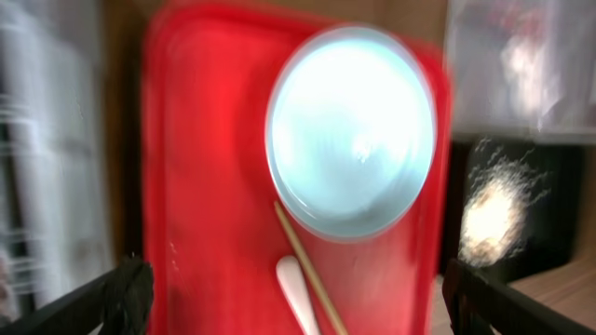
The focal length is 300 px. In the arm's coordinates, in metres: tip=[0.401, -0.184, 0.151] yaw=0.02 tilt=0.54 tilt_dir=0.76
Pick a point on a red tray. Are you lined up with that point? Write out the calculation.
Red tray: at (220, 49)
Spot straight below the gripper: (215, 191)
Gap right in the picture ≈ 0.005 m
Gap up in the picture ≈ 0.110 m
Picture right, in the arm's axes = (cos(yaw), sin(yaw)) = (cos(0.02), sin(0.02)) = (1.000, 0.020)
Picture up, in the arm's axes = (-sin(yaw), cos(yaw)) = (-0.020, 1.000)
Move = gap right * picture right + gap up * picture up = 0.005 * (1.000, 0.020) + 0.110 * (-0.020, 1.000) = (0.003, 0.110) m
Goal = tip + move = (0.401, -0.184) + (0.003, 0.110) = (0.404, -0.074) m
Length of the move = sqrt(0.003^2 + 0.110^2) = 0.110 m
Lined up (within 0.02 m)? 0.110 >= 0.02, so no
